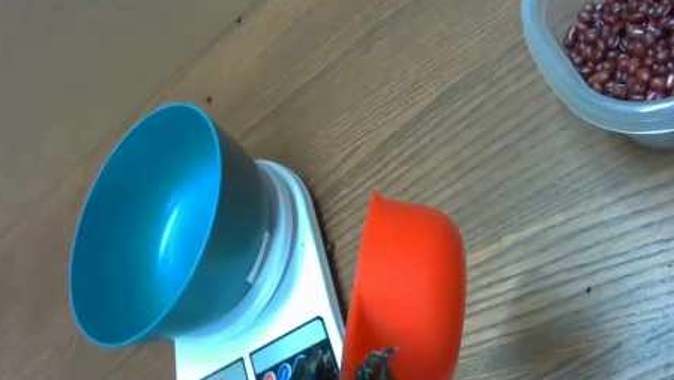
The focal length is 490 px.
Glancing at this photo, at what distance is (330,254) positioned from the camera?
1.158 feet

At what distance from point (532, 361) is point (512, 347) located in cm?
1.2

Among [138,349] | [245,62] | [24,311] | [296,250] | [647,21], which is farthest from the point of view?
[24,311]

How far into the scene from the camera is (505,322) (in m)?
0.261

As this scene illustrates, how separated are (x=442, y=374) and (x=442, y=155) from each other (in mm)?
218

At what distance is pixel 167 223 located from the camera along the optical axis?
406 mm

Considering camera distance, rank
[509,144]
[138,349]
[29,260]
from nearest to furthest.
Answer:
1. [509,144]
2. [138,349]
3. [29,260]

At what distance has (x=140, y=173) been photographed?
1.284 ft

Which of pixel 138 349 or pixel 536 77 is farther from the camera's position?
pixel 138 349

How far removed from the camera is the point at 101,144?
0.656 meters

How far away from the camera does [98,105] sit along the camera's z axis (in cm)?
61.1

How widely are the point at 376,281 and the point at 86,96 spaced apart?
58.1 cm

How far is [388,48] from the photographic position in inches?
15.32

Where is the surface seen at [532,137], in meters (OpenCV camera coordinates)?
(0.117, -0.031, 0.288)

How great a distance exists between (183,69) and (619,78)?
0.483 meters

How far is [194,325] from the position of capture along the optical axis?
307 millimetres

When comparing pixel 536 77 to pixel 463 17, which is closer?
pixel 536 77

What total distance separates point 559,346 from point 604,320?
2.5cm

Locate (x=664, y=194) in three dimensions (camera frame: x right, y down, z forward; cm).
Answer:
(16.3, 0.2, 23.4)

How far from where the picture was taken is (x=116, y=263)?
38.4cm

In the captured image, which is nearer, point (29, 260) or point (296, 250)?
point (296, 250)

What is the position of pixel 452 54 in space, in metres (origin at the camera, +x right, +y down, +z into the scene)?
(0.083, -0.096, 0.347)

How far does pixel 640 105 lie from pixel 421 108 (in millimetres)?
174
